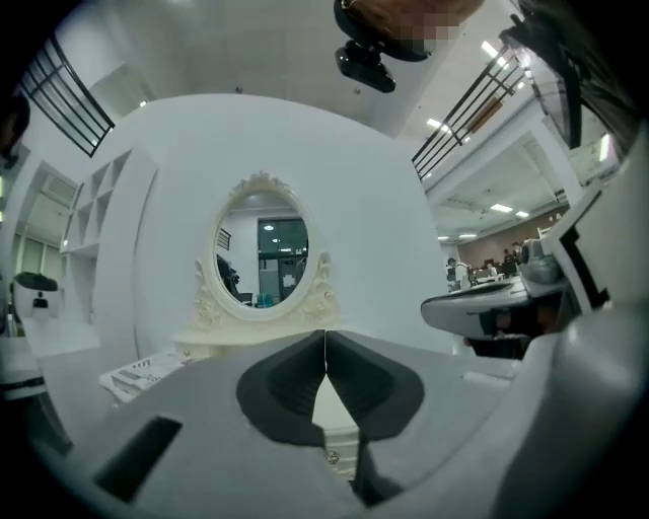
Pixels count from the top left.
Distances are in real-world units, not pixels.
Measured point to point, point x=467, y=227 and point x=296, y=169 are 5.925m apart.
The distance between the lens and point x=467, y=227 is 4.027m.
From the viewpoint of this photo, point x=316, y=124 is 0.888m away.
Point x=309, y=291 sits 0.641m from the camera.
